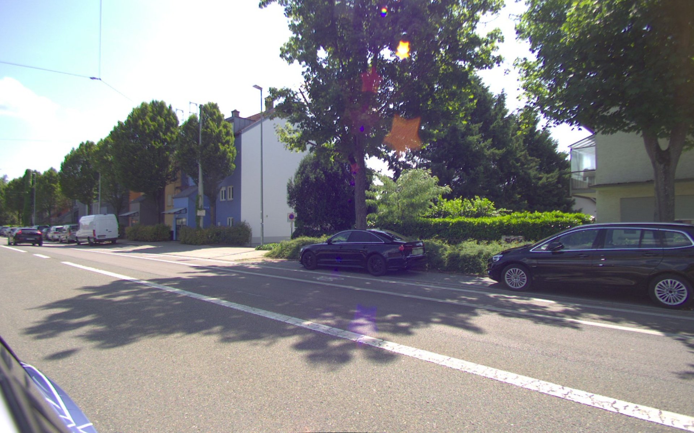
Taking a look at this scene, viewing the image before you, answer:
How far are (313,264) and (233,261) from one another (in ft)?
18.5

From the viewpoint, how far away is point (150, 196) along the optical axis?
3569cm

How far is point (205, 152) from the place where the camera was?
87.9 feet

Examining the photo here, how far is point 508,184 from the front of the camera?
38.5 metres

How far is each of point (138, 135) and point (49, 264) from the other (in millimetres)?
22723

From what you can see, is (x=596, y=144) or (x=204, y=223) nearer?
(x=596, y=144)

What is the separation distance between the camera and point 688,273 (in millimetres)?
6876

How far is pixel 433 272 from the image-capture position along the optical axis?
473 inches

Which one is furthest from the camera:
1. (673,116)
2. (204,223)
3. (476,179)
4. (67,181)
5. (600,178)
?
(67,181)

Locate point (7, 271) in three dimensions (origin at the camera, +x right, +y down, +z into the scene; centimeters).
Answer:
(-1104, 182, 1192)

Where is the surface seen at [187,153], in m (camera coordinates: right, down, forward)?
(-11.94, -4.66, 28.01)

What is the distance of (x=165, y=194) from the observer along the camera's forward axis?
133 ft

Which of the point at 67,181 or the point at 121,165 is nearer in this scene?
the point at 121,165

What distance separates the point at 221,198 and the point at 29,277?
2282cm

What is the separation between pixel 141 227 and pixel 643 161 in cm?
3714

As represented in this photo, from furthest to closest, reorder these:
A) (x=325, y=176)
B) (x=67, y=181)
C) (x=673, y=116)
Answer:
(x=67, y=181) > (x=325, y=176) > (x=673, y=116)

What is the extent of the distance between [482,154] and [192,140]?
77.6 feet

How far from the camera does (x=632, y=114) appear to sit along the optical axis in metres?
8.72

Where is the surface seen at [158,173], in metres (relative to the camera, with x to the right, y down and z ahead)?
(-17.42, -3.85, 34.21)

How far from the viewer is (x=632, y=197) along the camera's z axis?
15.7 metres

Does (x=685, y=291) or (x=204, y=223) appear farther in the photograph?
(x=204, y=223)

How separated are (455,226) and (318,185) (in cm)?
832

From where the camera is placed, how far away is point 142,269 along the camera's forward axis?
40.4ft
